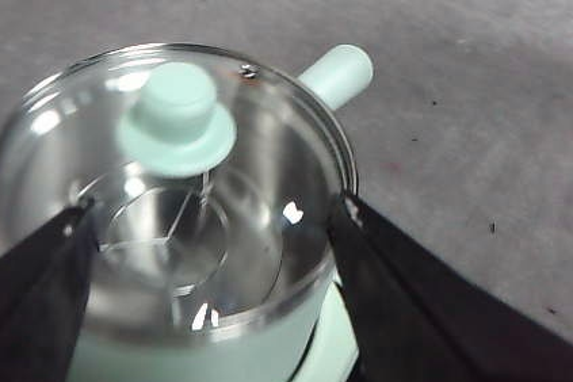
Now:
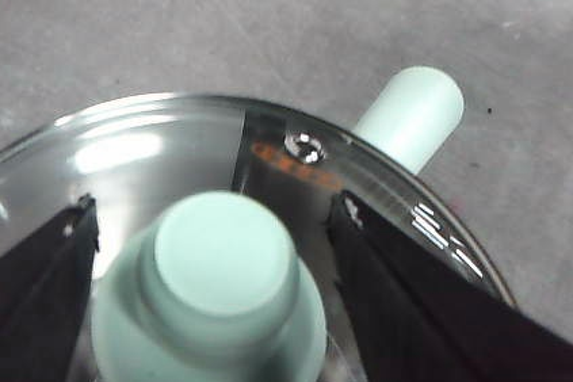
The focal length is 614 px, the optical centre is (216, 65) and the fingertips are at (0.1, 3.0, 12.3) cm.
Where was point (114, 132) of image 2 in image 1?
[139, 65]
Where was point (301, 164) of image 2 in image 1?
[243, 79]
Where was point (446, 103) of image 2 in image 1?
[359, 69]
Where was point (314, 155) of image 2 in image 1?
[251, 74]
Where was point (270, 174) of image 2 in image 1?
[228, 87]
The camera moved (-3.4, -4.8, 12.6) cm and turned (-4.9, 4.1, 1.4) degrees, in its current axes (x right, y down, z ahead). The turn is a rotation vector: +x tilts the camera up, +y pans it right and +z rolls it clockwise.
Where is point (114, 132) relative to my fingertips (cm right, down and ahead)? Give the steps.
Same point in image 1: (139, 65)
Lens distortion: small
Without the rotation = (139, 65) rotated by (4.9, -4.1, -1.4) degrees = (93, 14)
Parallax in y = 14 - 132 = -118 px
Pixels from centre = 14 - 65 = -51 px
Depth = (focal length · move down - pixels from centre · move ahead) / parallax = (614 · (-4.8) - (-51) · 12.6) / (-118) = (-2947.2 - (-642.6)) / (-118) = -2304.6 / (-118) = 19.5 cm
Right of the camera = (x - centre x) · depth / focal length = (114 - 216) · 19.5 / 614 = -3.2 cm
Down from the camera = (y - centre y) · depth / focal length = (132 - 65) · 19.5 / 614 = 2.1 cm
From the fingertips = (right, down, depth) - fingertips = (-3.2, 2.1, 19.5) - (0.1, 3.0, 12.3) = (-3.3, -0.9, 7.2) cm
Is that point where the fingertips would close? no
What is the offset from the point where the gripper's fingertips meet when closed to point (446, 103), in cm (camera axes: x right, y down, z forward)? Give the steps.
Same point in image 1: (359, 69)
Lens distortion: small
Without the rotation = (359, 69) rotated by (4.9, -4.1, -1.4) degrees = (313, 14)
Parallax in x = 313 - 446 = -133 px
Pixels from centre = 313 - 216 = 97 px
Depth = (focal length · move right - pixels from centre · move ahead) / parallax = (614 · (-3.4) - 97 · 12.6) / (-133) = (-2087.6 - 1222.2) / (-133) = -3309.8 / (-133) = 24.9 cm
Right of the camera = (x - centre x) · depth / focal length = (446 - 216) · 24.9 / 614 = 9.3 cm
Down from the camera = (y - centre y) · depth / focal length = (103 - 65) · 24.9 / 614 = 1.5 cm
From the fingertips = (right, down, depth) - fingertips = (9.3, 1.5, 24.9) - (0.1, 3.0, 12.3) = (9.2, -1.5, 12.6) cm
Is that point where the fingertips would close? no
